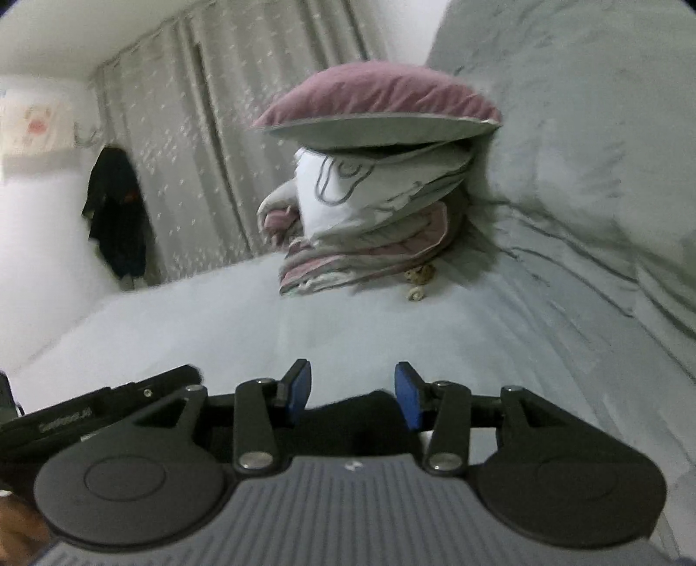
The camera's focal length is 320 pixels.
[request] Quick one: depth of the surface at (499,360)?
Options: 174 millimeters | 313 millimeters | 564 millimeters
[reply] 313 millimeters
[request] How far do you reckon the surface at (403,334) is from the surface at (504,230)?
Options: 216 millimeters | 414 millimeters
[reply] 216 millimeters
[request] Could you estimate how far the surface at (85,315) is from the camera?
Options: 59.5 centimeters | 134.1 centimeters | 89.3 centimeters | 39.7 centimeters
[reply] 134.1 centimeters
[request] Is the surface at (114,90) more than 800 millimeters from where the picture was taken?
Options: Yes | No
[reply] Yes
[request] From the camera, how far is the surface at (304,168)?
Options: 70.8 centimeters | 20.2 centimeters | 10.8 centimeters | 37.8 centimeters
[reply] 70.8 centimeters
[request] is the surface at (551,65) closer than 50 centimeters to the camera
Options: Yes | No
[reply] Yes
